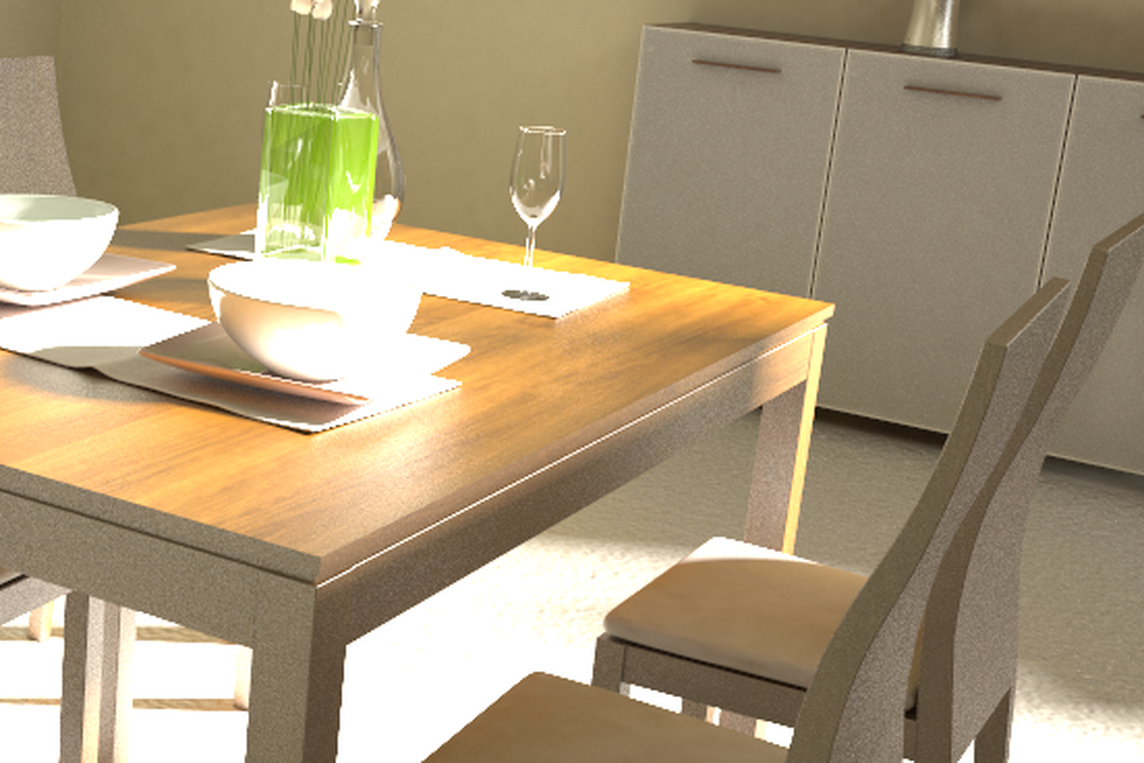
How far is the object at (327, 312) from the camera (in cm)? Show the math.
Opposite edges: (208, 293), (419, 303)
Physical size ~ 23.2 cm
Size in the image = sqrt((419 - 208)**2 + (303 - 293)**2) = 211 px
Focal length ~ 1840 px
Depth = focal length * physical size / size in the image = 1840 * 23.2 / 211 = 202.3 cm
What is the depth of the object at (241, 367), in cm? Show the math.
Opposite edges: (140, 353), (436, 371)
Physical size ~ 32.8 cm
Size in the image = sqrt((436 - 140)**2 + (371 - 353)**2) = 297 px
Depth = focal length * physical size / size in the image = 1840 * 32.8 / 297 = 203.2 cm
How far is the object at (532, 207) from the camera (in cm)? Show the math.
Opposite edges: (545, 126), (520, 300)
Physical size ~ 24.1 cm
Size in the image = sqrt((545 - 520)**2 + (300 - 126)**2) = 176 px
Depth = focal length * physical size / size in the image = 1840 * 24.1 / 176 = 252.0 cm
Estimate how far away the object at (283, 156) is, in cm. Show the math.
Opposite edges: (278, 81), (263, 253)
Physical size ~ 26.3 cm
Size in the image = sqrt((278 - 263)**2 + (253 - 81)**2) = 173 px
Depth = focal length * physical size / size in the image = 1840 * 26.3 / 173 = 279.7 cm
